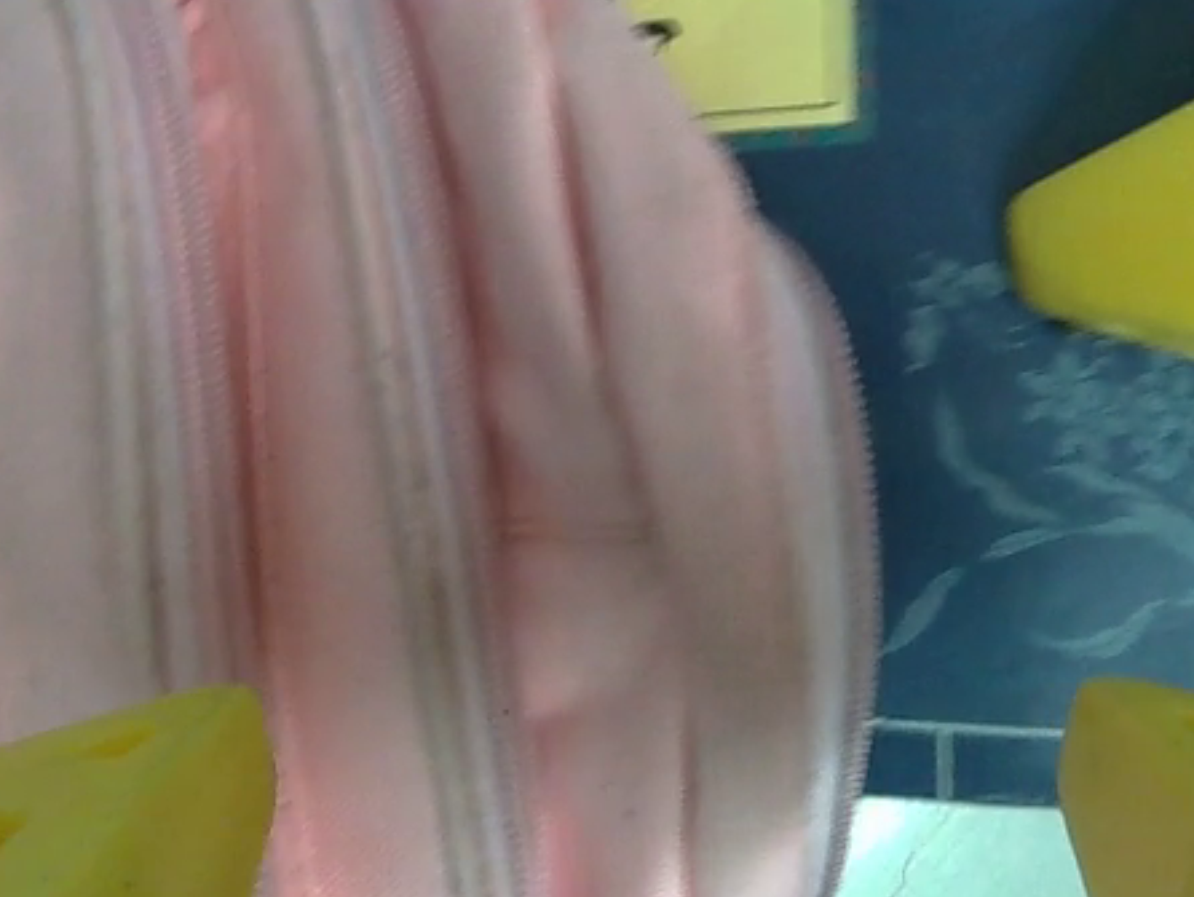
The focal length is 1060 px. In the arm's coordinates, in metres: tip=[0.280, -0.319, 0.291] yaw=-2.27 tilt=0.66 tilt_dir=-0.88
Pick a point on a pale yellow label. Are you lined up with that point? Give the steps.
Pale yellow label: at (726, 12)
Where the gripper would land if lowered vertically: (635, 697)
Gap right in the image ~ 0.012 m
Gap up in the image ~ 0.083 m
Image right, in the arm's axes = (cos(yaw), sin(yaw)) = (cos(-2.27), sin(-2.27)) = (-0.644, -0.765)
Image up, in the arm's axes = (-sin(yaw), cos(yaw)) = (0.765, -0.644)
Move = gap right * image right + gap up * image up = 0.012 * (-0.644, -0.765) + 0.083 * (0.765, -0.644) = (0.056, -0.063) m
New position = tip + move = (0.280, -0.319) + (0.056, -0.063) = (0.336, -0.382) m
Distance to move = sqrt(0.056**2 + (-0.063)**2) = 0.084 m
Lined up (within 0.02 m)? 0.084 >= 0.02, so no
